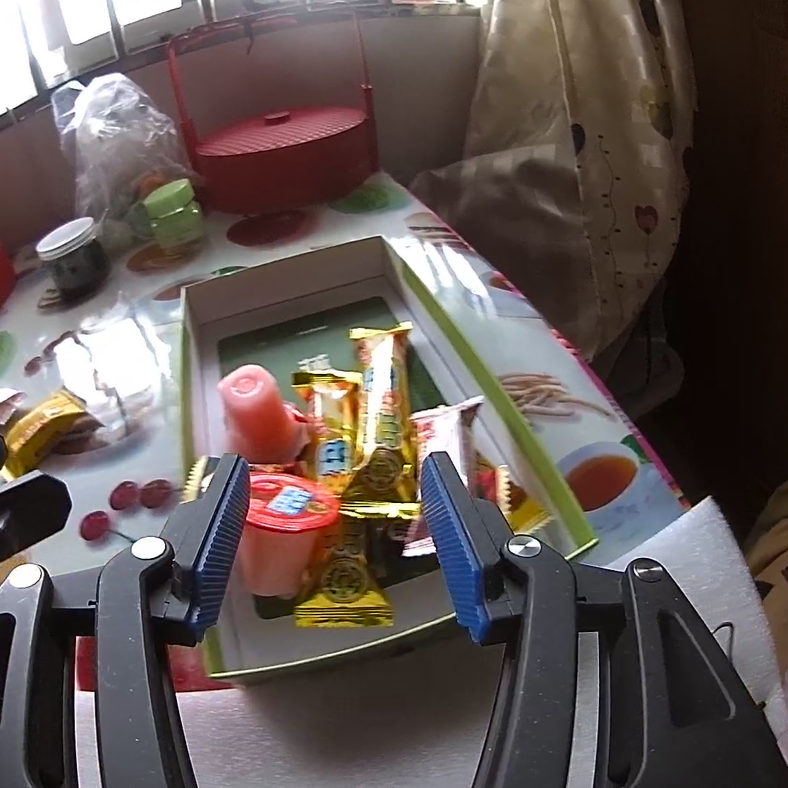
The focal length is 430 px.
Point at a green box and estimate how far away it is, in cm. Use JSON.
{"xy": [466, 355], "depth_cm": 21.4}
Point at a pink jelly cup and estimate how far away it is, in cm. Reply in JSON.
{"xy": [256, 415], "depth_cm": 19.7}
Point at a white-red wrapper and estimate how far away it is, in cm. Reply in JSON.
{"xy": [446, 436], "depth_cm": 16.5}
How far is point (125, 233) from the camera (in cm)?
44.5
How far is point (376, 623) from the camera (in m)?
0.143
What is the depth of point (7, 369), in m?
0.320
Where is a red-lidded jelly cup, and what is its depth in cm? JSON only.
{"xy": [288, 506], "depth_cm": 15.2}
